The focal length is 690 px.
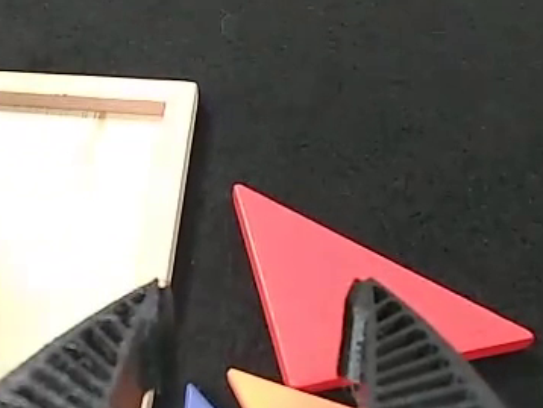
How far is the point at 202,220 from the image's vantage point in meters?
0.210

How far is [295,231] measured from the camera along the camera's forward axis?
0.656ft

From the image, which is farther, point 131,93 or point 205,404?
point 131,93

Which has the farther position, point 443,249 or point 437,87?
point 437,87

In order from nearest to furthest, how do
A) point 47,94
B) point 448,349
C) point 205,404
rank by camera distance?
point 448,349 → point 205,404 → point 47,94

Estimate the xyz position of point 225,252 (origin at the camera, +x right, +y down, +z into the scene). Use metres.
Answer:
(-0.014, 0.014, 0.205)

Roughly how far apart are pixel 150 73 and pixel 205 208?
0.058m

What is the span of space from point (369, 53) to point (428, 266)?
82 millimetres

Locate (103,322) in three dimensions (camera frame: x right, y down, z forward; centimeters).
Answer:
(-2.8, 2.0, 11.3)

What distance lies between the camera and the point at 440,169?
0.721ft

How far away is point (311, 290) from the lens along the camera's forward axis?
7.52 inches

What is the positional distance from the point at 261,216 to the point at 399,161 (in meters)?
0.050

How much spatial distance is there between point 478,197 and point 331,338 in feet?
0.220

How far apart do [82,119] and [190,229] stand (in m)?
0.055

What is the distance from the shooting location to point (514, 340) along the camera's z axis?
18.0cm

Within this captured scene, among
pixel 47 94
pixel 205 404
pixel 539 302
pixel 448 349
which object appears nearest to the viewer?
pixel 448 349

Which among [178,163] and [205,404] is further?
[178,163]

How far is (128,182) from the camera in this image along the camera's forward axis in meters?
0.212

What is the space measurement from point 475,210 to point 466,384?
0.384 ft

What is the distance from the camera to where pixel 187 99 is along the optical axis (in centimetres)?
22.3

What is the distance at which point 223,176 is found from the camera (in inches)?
8.59

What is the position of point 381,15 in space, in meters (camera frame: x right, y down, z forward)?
(0.040, -0.068, 0.252)

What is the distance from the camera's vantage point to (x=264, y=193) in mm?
215
